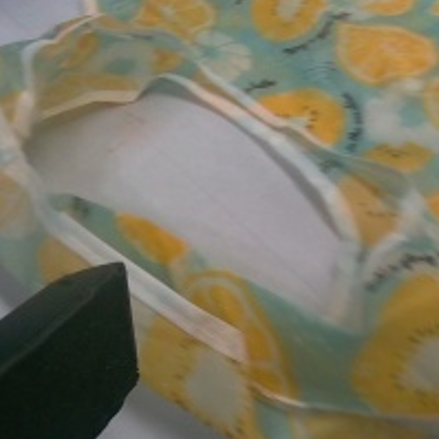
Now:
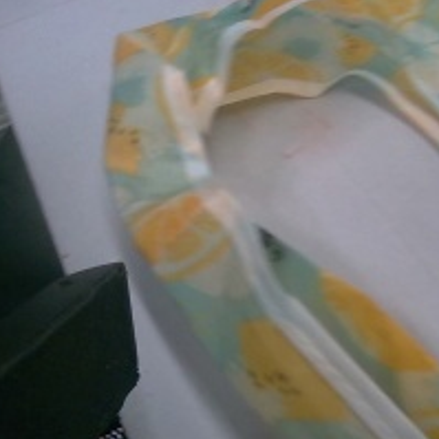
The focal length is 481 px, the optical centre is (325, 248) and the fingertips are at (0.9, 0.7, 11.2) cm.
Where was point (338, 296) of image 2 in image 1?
[130, 228]
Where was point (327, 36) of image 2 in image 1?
[141, 54]
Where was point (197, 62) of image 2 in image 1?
[9, 80]
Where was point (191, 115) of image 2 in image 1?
[2, 118]
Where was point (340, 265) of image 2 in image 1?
[147, 215]
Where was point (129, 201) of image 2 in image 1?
out of view
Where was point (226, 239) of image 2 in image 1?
[23, 194]
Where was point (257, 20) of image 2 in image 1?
[52, 38]
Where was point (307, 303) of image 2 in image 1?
[102, 235]
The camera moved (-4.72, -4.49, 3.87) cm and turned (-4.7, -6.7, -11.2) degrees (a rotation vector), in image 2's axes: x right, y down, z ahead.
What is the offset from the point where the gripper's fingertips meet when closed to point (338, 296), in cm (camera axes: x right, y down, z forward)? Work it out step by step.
In image 1: (130, 228)
Lens distortion: small
Without the rotation = (130, 228) rotated by (4.7, 6.7, 11.2) degrees = (202, 159)
Parallax in y = 159 - 296 = -137 px
Pixels from centre = 159 - 248 = -89 px
Depth = (focal length * move down - pixels from centre * move ahead) / parallax = (481 * (-4.49) - (-89) * 3.87) / (-137) = (-2159.69 - (-344.43)) / (-137) = -1815.26 / (-137) = 13.3 cm
Right of the camera = (x - centre x) * depth / focal length = (338 - 325) * 13.3 / 481 = 0.4 cm
Down from the camera = (y - centre y) * depth / focal length = (296 - 248) * 13.3 / 481 = 1.3 cm
From the fingertips = (right, down, depth) - fingertips = (0.4, 1.3, 13.3) - (0.9, 0.7, 11.2) = (-0.5, 0.6, 2.1) cm
Would closing now pinch that exact spot? no
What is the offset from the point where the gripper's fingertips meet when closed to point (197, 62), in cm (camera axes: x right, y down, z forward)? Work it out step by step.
In image 1: (9, 80)
Lens distortion: small
Without the rotation = (9, 80) rotated by (4.7, 6.7, 11.2) degrees = (114, -5)
Parallax in x = 114 - 197 = -83 px
Pixels from centre = 114 - 325 = -211 px
Depth = (focal length * move right - pixels from centre * move ahead) / parallax = (481 * (-4.72) - (-211) * 3.87) / (-83) = (-2270.32 - (-816.57)) / (-83) = -1453.75 / (-83) = 17.5 cm
Right of the camera = (x - centre x) * depth / focal length = (197 - 325) * 17.5 / 481 = -4.7 cm
Down from the camera = (y - centre y) * depth / focal length = (62 - 248) * 17.5 / 481 = -6.8 cm
From the fingertips = (right, down, depth) - fingertips = (-4.7, -6.8, 17.5) - (0.9, 0.7, 11.2) = (-5.6, -7.5, 6.3) cm
Would closing now pinch that exact spot? no
